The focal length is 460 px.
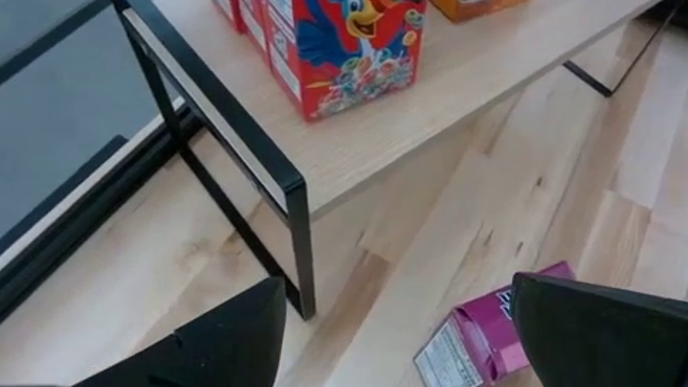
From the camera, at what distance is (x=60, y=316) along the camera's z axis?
344 millimetres

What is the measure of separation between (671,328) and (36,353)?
15.38 inches

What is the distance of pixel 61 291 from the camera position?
0.354 meters

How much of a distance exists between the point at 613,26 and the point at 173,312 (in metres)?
0.391

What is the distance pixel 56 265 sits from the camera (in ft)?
1.183

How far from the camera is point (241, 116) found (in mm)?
224

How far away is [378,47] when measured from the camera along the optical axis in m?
0.243

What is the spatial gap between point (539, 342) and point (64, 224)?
379 mm

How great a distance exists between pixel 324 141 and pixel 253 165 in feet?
0.141

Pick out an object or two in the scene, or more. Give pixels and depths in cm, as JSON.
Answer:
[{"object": "magenta box", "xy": [485, 352], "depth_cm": 22.4}]

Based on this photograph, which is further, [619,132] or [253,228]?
[619,132]

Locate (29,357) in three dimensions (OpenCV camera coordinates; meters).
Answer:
(-0.227, 0.118, 0.326)

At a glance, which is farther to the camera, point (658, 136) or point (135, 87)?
point (135, 87)

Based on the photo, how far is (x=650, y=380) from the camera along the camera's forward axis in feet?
0.201

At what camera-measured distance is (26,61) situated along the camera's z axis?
1.612 meters

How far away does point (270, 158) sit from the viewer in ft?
0.693

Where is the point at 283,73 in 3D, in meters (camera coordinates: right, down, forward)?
(-0.034, -0.066, 0.257)

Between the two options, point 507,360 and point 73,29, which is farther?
point 73,29
